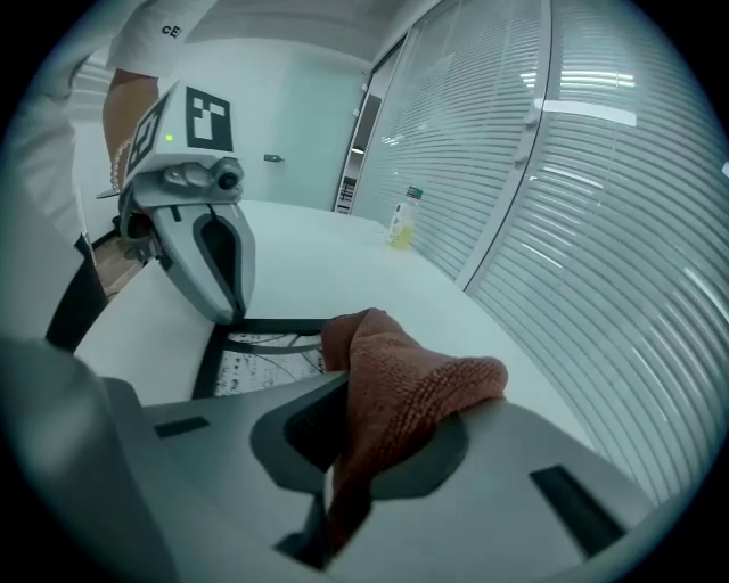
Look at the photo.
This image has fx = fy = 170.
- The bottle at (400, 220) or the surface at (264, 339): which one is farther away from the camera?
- The bottle at (400, 220).
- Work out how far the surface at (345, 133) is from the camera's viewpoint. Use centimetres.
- 148.7 cm.
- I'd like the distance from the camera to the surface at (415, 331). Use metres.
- 0.219 m.
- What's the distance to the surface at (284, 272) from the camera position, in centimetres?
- 24.6 cm.
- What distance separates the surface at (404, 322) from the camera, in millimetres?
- 230 mm.
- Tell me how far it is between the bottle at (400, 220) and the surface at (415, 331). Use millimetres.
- 348 mm.
